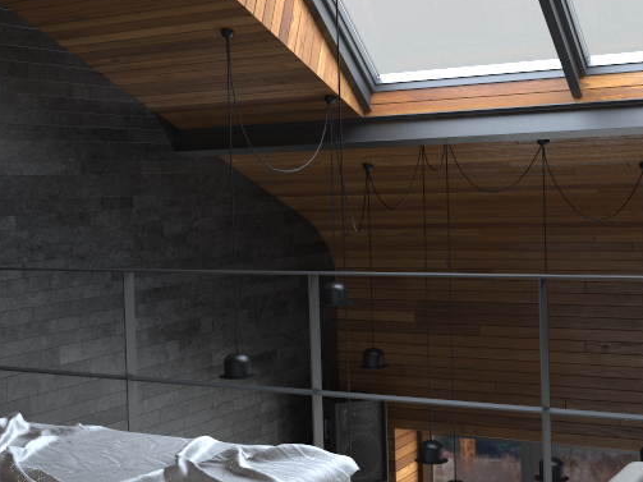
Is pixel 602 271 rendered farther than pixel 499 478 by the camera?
No

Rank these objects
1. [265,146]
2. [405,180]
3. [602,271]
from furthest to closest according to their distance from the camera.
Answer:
1. [602,271]
2. [405,180]
3. [265,146]

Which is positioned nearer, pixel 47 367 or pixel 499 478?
pixel 47 367

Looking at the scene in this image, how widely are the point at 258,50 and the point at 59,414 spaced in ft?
7.91

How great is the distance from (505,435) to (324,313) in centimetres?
174

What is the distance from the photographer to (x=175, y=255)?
7.60 m

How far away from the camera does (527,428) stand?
29.2 ft

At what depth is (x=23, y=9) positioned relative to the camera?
20.3ft

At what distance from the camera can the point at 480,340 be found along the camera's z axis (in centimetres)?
905

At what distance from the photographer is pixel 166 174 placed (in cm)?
751

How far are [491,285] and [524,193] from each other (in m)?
1.29

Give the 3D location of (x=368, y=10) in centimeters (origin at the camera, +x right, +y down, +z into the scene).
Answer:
(27, -134, 660)

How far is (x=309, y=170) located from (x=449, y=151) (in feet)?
3.82

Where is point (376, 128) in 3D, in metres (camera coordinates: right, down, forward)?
(0.33, -0.69, 6.96)

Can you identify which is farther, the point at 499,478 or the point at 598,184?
the point at 499,478

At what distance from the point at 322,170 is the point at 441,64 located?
1.52 metres

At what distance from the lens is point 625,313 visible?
8.50 metres

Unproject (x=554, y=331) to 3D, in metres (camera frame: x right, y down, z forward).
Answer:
(1.76, 0.69, 8.77)

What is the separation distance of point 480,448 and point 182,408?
305 centimetres

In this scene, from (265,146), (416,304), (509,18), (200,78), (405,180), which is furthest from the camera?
(416,304)

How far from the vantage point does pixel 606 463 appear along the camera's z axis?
9116 mm

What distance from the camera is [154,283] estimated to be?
739cm

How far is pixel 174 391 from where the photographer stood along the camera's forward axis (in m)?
7.59
